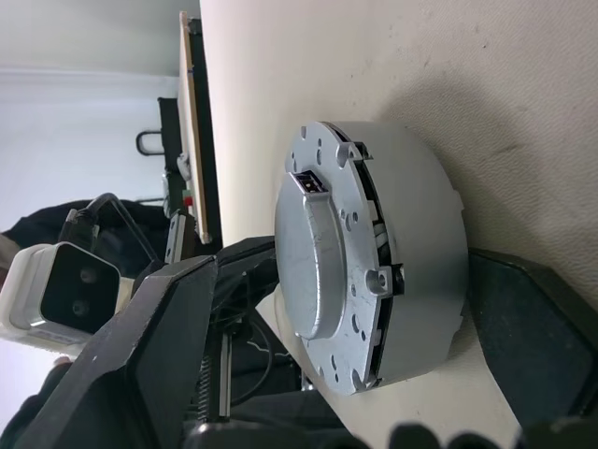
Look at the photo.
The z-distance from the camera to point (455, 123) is 10.4 centimeters.
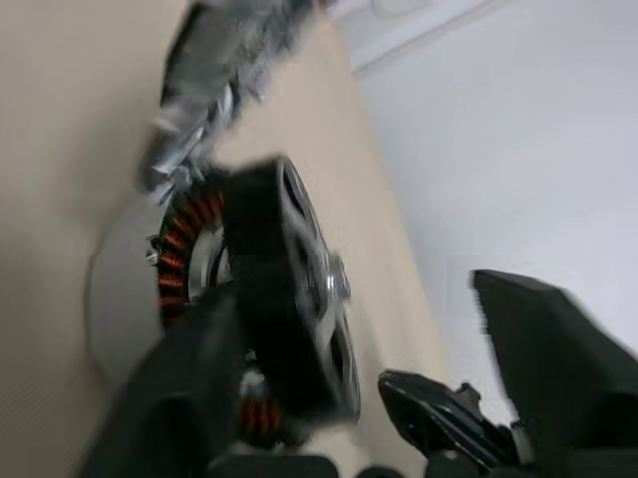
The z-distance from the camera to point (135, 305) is 9.1 centimeters.
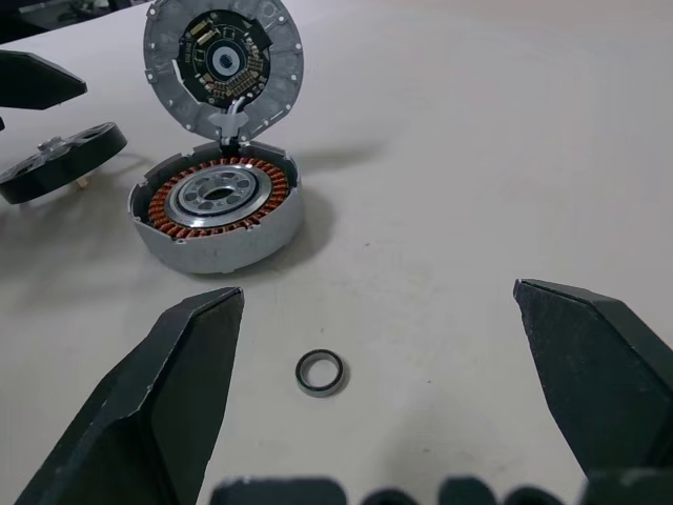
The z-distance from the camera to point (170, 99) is 23.5 centimeters.
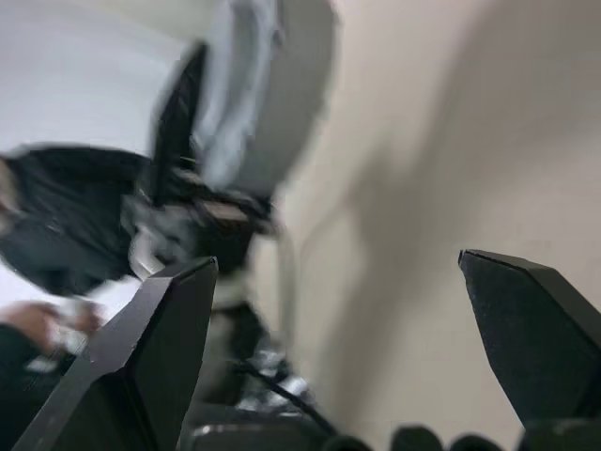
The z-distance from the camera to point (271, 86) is 12.4 centimeters.
